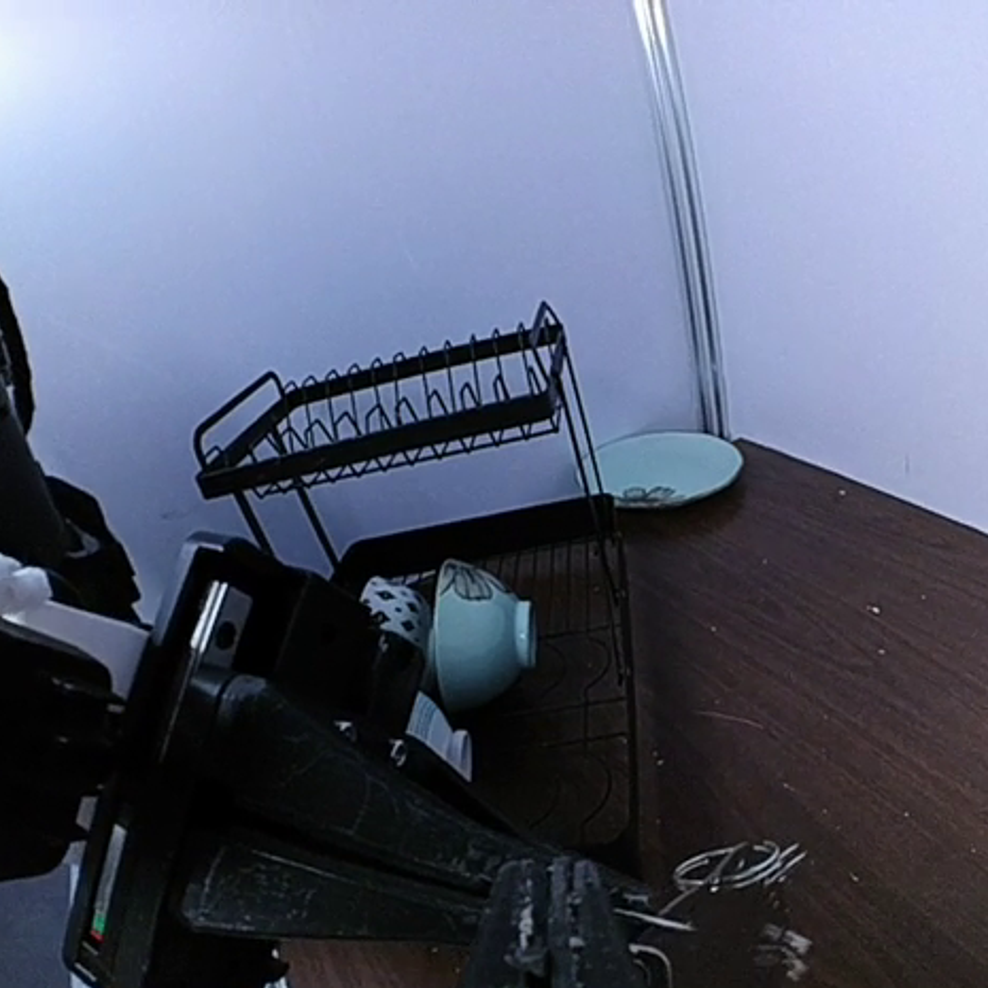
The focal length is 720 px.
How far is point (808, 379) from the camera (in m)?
0.783
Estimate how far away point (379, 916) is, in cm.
10.3
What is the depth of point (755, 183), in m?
0.740
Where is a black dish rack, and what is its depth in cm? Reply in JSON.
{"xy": [555, 744], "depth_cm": 48.9}
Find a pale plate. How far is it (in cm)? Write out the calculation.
Pixel: (659, 468)
Opposite edges: (601, 476), (741, 463)
Span in pixels = √((741 − 601)² + (476 − 463)²) = 141 px
Real span ≈ 16.8 cm
Depth = focal length × real span ÷ span in pixels = 720 × 16.8 ÷ 141 = 85.8 cm
